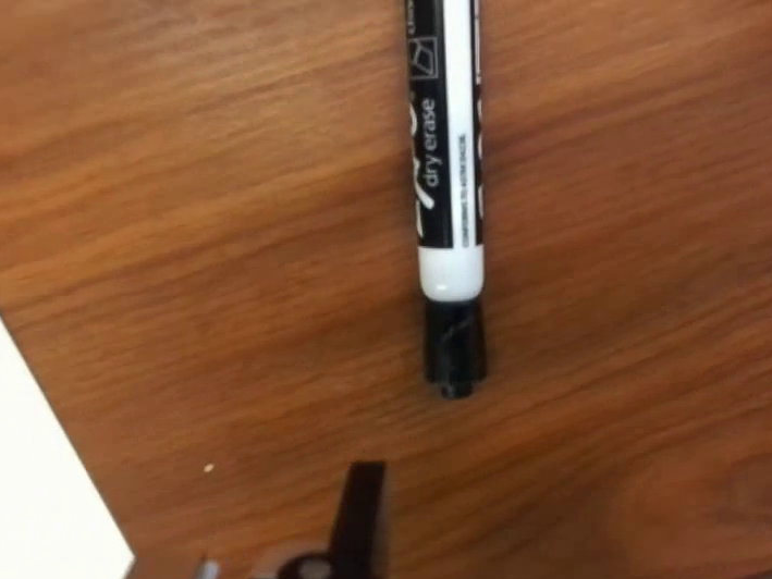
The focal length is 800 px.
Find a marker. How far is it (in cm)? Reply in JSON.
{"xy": [450, 197], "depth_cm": 19.7}
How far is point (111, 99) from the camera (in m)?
0.197
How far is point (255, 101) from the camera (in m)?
0.199
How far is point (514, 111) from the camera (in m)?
0.202
